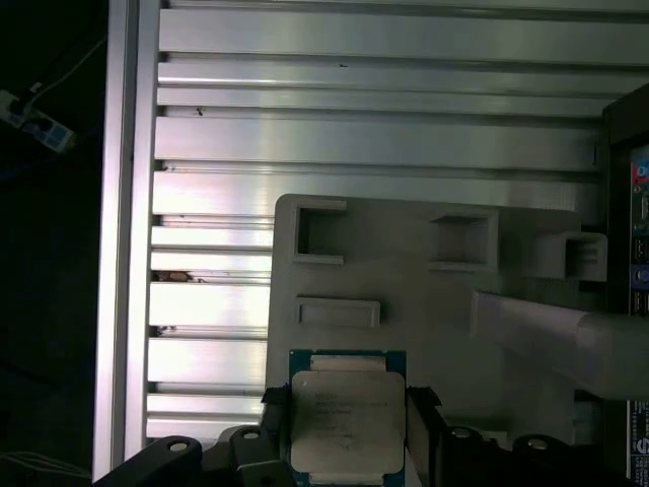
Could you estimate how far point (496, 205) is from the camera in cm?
28.3

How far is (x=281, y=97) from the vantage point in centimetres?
28.9

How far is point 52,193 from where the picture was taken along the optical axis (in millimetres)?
1095

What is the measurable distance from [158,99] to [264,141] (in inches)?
3.26

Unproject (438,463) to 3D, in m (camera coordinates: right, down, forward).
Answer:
(0.031, 0.057, 0.106)

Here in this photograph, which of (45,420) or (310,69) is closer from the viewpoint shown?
(310,69)

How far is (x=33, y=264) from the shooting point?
1.09 meters

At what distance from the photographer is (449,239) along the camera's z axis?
0.28 meters

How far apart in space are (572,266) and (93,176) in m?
1.18

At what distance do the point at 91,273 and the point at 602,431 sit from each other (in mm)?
1168

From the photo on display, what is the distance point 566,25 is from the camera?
291mm

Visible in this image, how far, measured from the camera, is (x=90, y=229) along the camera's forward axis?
43.10 inches

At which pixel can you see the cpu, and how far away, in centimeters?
(345,427), 14.4 centimeters

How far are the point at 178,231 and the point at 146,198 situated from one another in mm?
33

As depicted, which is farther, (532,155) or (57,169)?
(57,169)

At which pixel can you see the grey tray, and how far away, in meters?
(406, 305), 0.280 meters

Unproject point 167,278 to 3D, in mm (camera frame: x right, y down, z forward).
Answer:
(-113, 22, 289)

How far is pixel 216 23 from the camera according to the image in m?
0.29
